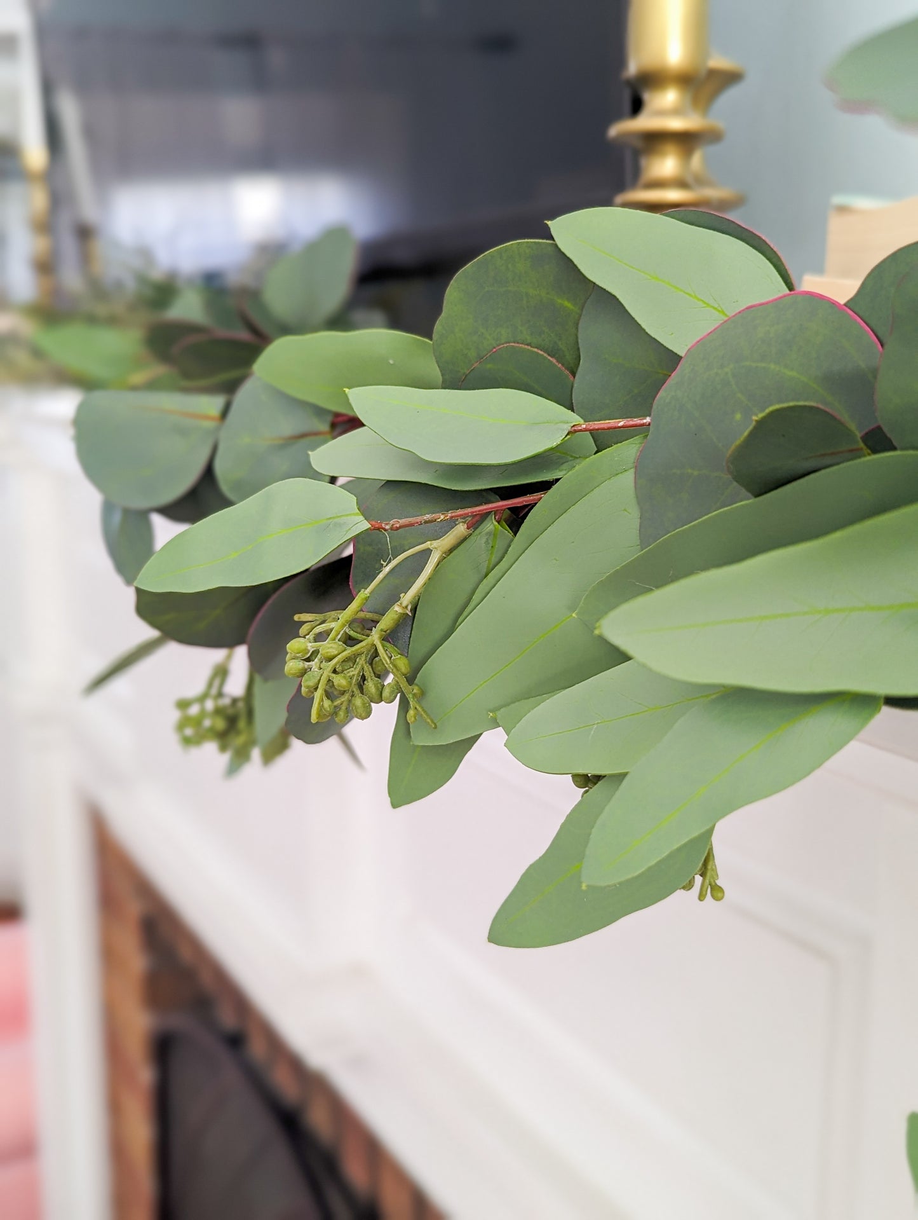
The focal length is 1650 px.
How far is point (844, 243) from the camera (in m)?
0.608
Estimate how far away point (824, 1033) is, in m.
0.661
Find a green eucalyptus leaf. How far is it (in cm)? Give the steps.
Pixel: (537, 604)
Opposite edges: (441, 743), (636, 443)
Span in pixels = √((636 − 441)² + (743 − 443)²) = 358 px
Physical span ≈ 9.8 cm
Depth = focal length × physical span / span in pixels = 1650 × 9.8 / 358 = 45.2 cm
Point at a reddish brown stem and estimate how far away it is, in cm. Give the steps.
Pixel: (456, 514)
Opposite edges: (371, 528), (544, 494)
Span in pixels = √((544 − 371)² + (528 − 494)²) = 176 px
Physical span ≈ 4.9 cm
Depth = focal length × physical span / span in pixels = 1650 × 4.9 / 176 = 45.9 cm
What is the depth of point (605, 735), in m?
0.419
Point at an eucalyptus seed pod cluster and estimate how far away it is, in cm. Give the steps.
Pixel: (350, 665)
Opposite edges: (297, 637), (429, 718)
Span in pixels = √((429 − 297)² + (718 − 637)²) = 155 px
Physical span ≈ 4.1 cm
Depth = focal length × physical span / span in pixels = 1650 × 4.1 / 155 = 43.6 cm
